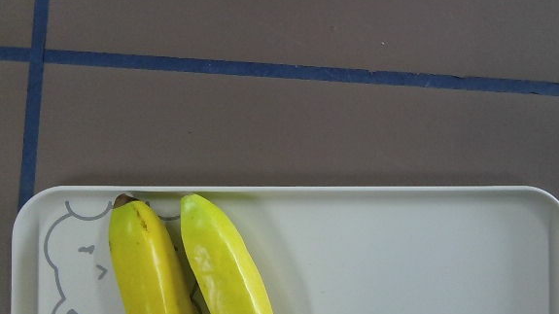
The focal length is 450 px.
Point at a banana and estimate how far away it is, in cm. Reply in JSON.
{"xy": [224, 267], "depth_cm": 28.5}
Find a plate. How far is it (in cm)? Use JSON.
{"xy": [401, 277], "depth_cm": 32.0}
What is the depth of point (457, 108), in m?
0.326
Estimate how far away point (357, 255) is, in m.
0.319
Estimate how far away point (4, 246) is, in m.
0.312
